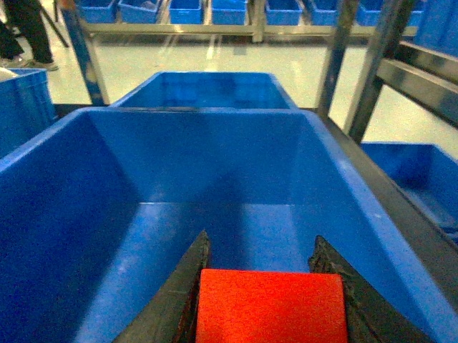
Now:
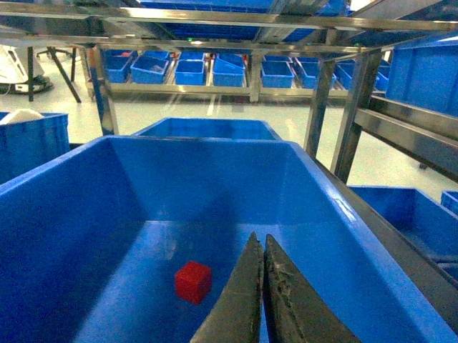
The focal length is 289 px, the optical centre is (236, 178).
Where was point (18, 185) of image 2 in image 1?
out of view
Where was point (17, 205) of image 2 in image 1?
out of view
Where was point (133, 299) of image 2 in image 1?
[128, 307]
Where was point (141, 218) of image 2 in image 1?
[134, 200]
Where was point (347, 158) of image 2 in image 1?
[364, 116]
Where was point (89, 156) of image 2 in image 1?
[62, 139]
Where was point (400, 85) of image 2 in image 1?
[436, 26]
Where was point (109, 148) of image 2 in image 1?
[88, 125]
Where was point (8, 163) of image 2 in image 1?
out of view
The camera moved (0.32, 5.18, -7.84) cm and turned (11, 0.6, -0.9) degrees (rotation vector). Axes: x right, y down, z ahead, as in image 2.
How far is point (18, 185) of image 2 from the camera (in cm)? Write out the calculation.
Match in image 1: out of view, so can't triangulate
Depth ~ 30.3 cm
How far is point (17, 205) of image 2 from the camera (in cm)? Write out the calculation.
Match in image 1: out of view, so can't triangulate
Depth ~ 30.0 cm
